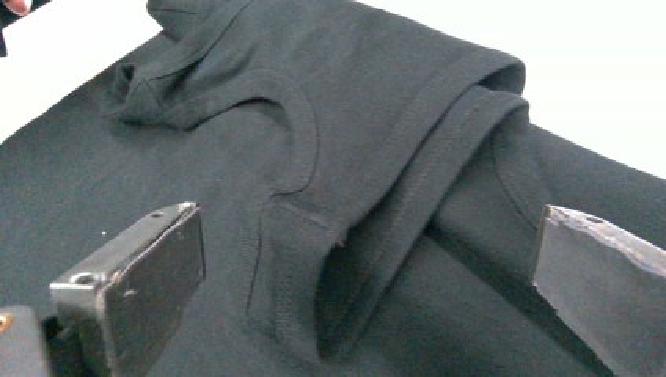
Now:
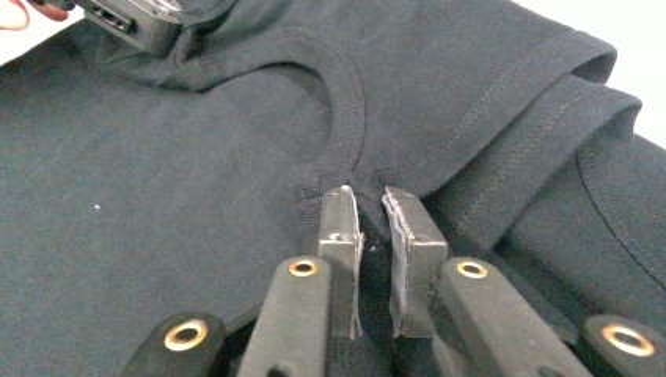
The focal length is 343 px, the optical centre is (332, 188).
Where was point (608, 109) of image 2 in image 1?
[501, 110]
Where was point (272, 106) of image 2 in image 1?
[247, 135]
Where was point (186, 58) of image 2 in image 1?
[173, 103]
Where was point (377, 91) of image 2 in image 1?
[326, 115]
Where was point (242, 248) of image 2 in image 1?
[222, 256]
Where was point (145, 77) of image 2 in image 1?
[141, 121]
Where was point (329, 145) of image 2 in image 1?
[290, 163]
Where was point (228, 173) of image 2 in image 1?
[211, 195]
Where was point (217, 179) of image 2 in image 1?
[202, 201]
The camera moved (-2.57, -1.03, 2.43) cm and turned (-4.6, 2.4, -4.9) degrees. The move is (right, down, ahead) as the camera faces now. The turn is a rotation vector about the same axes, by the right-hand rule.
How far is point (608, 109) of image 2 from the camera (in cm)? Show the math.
Same point in image 1: (501, 110)
Lens distortion: small
Without the rotation = (501, 110) rotated by (4.6, -2.4, 4.9) degrees = (494, 97)
Parallax in x = 494 − 608 = -114 px
Pixels from centre = 494 − 332 = 162 px
Depth = (focal length × move right − pixels from centre × move ahead) ÷ parallax = (343 × (-2.57) − 162 × 2.43) ÷ (-114) = (-881.51 − 393.66) ÷ (-114) = -1275.17 ÷ (-114) = 11.2 cm
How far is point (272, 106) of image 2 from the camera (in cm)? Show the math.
Same point in image 1: (247, 135)
Lens distortion: small
Without the rotation = (247, 135) rotated by (4.6, -2.4, 4.9) degrees = (236, 98)
Parallax in x = 236 − 272 = -36 px
Pixels from centre = 236 − 332 = -96 px
Depth = (focal length × move right − pixels from centre × move ahead) ÷ parallax = (343 × (-2.57) − (-96) × 2.43) ÷ (-36) = (-881.51 − (-233.28)) ÷ (-36) = -648.23 ÷ (-36) = 18.0 cm
